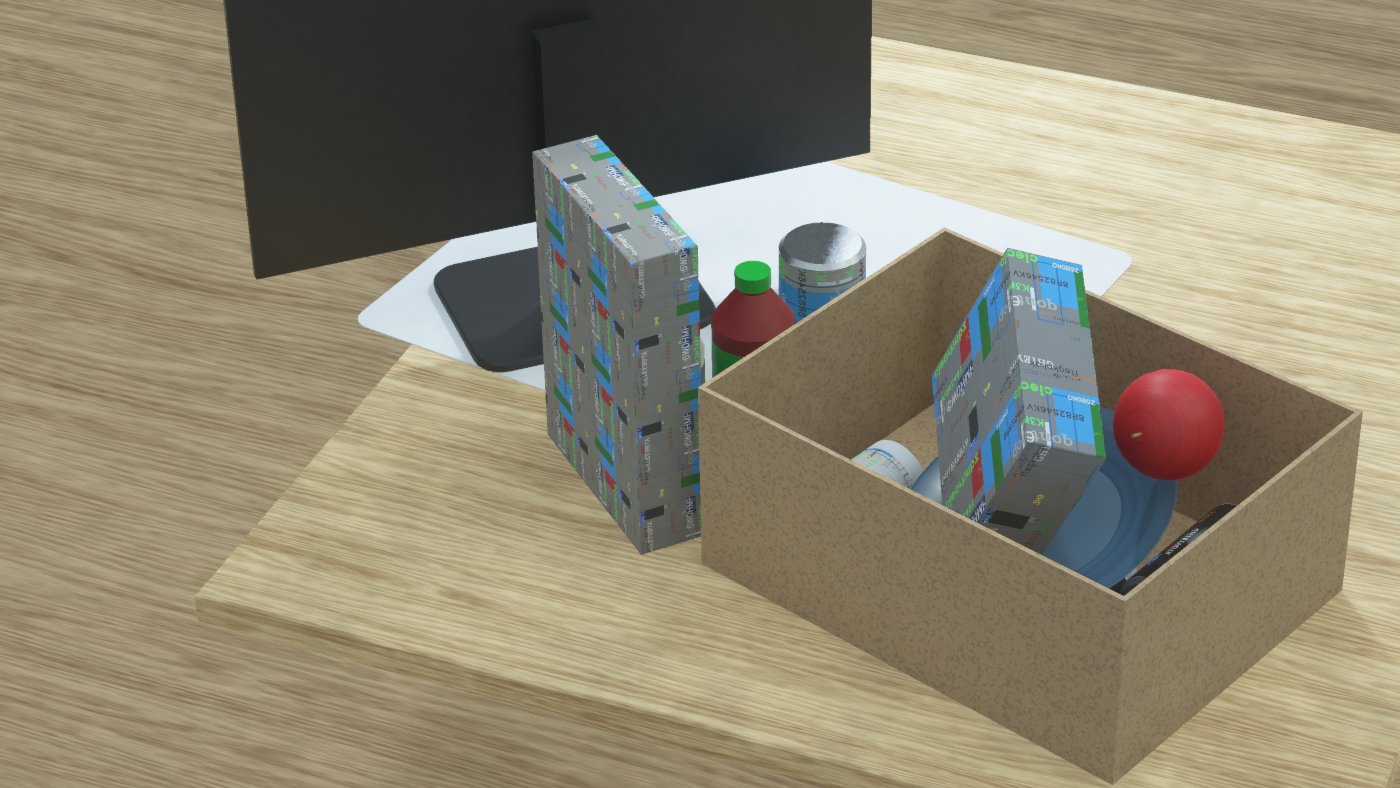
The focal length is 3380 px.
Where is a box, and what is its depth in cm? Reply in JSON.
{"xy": [1020, 402], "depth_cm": 247.0}
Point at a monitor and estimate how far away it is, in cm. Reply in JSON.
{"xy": [502, 86], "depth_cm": 283.3}
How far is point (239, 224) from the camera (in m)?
4.792
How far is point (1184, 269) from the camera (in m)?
3.011
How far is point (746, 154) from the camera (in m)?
2.958
